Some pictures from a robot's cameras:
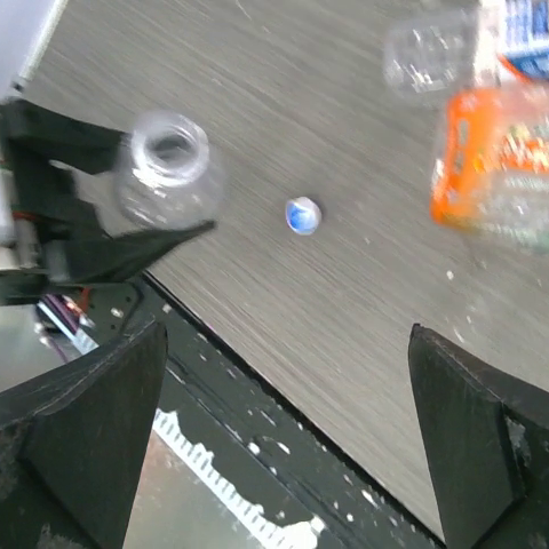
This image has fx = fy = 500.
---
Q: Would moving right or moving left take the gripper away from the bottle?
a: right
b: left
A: b
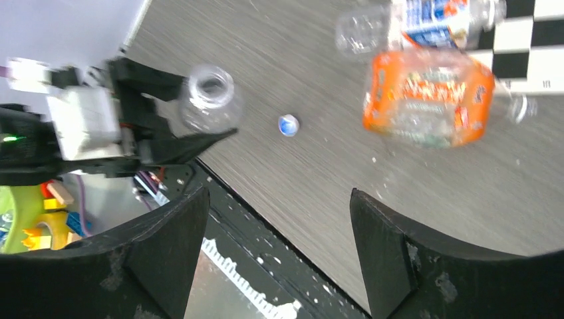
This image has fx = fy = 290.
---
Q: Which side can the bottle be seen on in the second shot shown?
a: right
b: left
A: a
